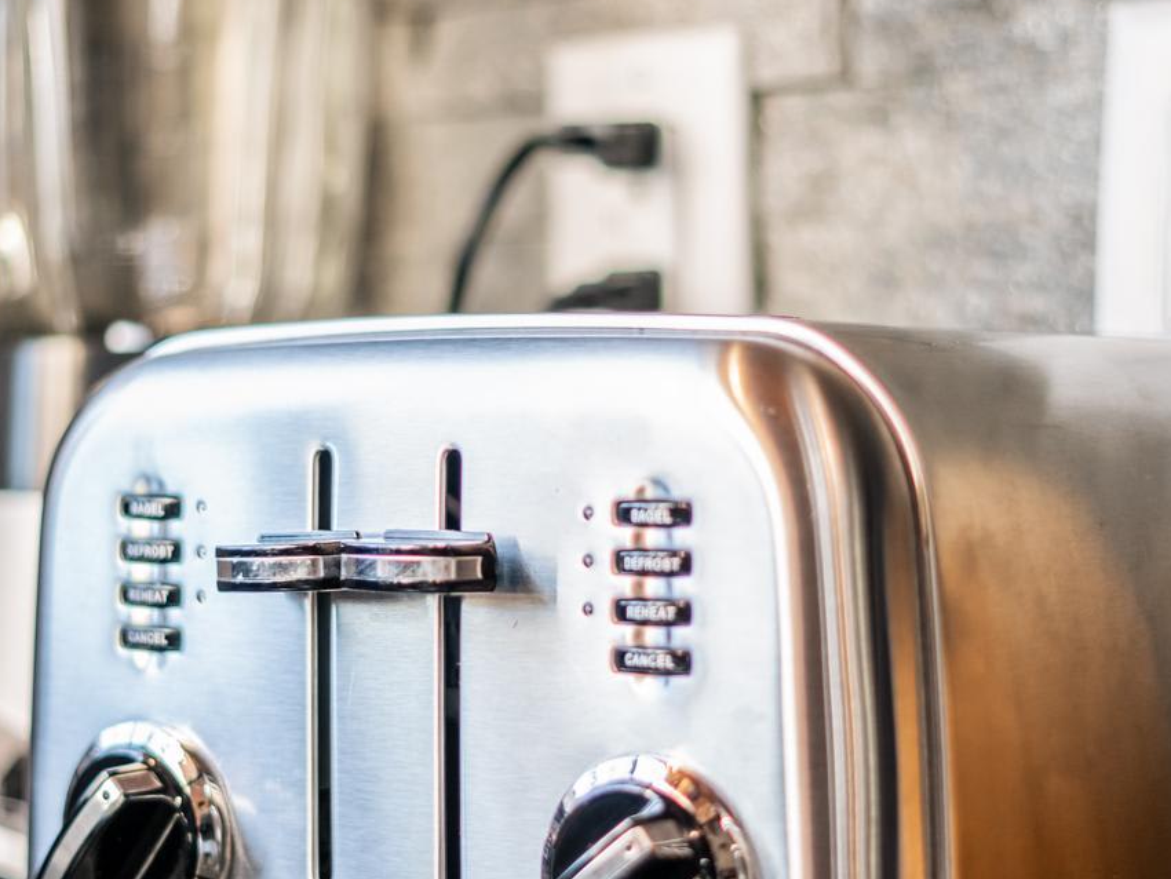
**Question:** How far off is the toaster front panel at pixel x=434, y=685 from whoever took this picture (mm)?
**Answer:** 1061 mm

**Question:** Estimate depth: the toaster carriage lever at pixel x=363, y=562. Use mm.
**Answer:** 1063 mm

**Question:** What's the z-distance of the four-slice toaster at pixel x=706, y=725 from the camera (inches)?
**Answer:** 39.8 in

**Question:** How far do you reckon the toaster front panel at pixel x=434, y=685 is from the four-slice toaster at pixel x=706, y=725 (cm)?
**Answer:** 8.3 cm

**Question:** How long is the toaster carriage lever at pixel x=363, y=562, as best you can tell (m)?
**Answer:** 0.071 m

